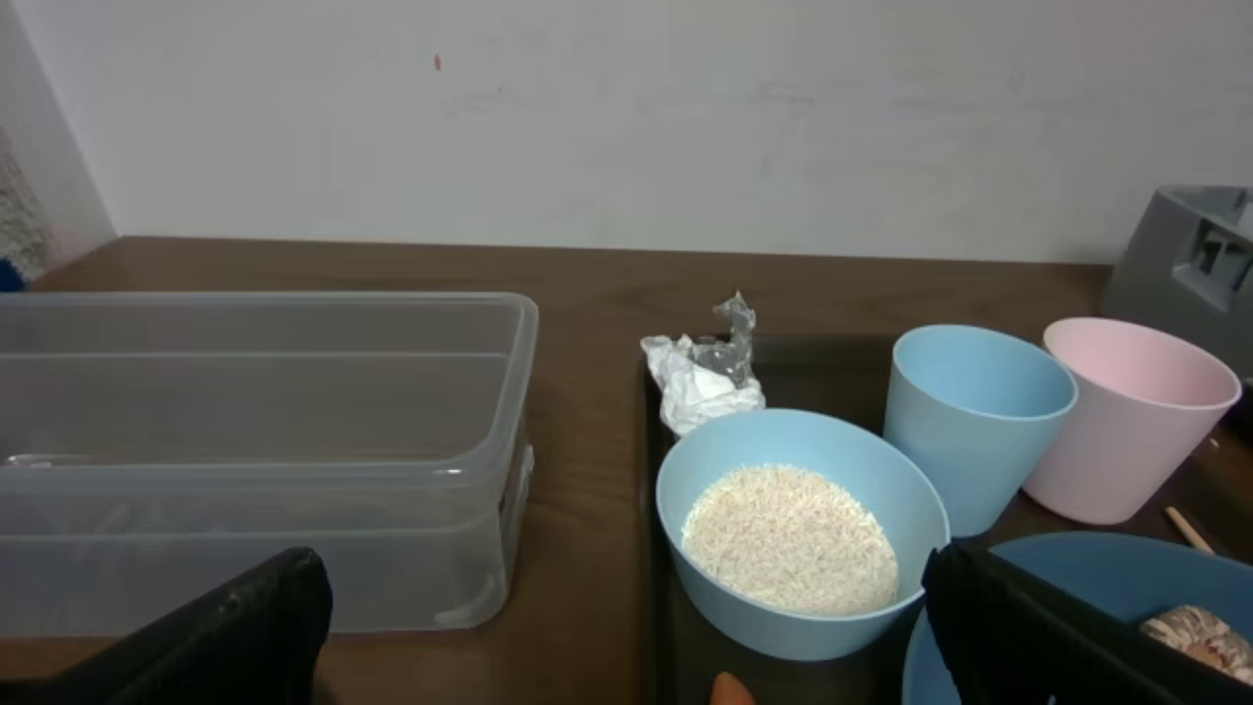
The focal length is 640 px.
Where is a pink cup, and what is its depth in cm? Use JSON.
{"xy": [1128, 449], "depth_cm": 27.7}
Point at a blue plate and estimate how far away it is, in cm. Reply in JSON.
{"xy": [1138, 576], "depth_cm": 24.5}
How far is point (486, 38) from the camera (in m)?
0.53
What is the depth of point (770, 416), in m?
0.31
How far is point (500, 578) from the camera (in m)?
0.26
